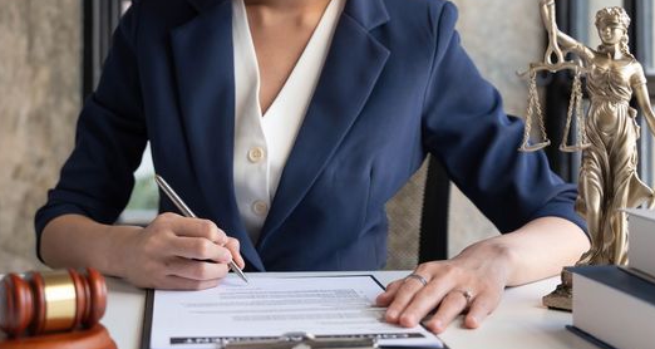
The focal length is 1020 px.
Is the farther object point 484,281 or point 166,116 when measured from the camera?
point 166,116

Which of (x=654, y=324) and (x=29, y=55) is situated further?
(x=29, y=55)

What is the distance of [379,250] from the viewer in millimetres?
1818

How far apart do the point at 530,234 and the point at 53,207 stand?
72cm

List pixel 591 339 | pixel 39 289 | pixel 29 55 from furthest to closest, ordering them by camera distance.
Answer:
pixel 29 55 → pixel 591 339 → pixel 39 289

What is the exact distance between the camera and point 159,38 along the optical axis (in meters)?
1.70

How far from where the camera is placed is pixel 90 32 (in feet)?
10.9

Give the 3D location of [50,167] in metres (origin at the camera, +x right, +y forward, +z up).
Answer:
(-0.91, 3.37, 0.02)

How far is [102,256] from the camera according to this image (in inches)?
52.5

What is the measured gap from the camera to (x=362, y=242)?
1.74 metres

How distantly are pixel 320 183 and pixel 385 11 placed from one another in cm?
31

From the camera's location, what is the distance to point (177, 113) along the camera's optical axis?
165 cm

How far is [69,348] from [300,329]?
234 millimetres

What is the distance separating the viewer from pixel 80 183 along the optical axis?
5.35ft

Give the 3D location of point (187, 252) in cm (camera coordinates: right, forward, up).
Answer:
(-17, 121, -9)

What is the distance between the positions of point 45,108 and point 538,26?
1.64m

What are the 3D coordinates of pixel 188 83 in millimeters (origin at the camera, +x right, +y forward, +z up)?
(-223, 1637, 146)

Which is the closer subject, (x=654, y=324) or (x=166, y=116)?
(x=654, y=324)

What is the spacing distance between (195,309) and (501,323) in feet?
1.10

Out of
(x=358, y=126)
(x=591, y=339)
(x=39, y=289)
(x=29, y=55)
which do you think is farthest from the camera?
(x=29, y=55)

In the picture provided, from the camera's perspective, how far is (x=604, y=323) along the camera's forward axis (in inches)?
39.7

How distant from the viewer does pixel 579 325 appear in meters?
1.07

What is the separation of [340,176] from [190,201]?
0.25 metres
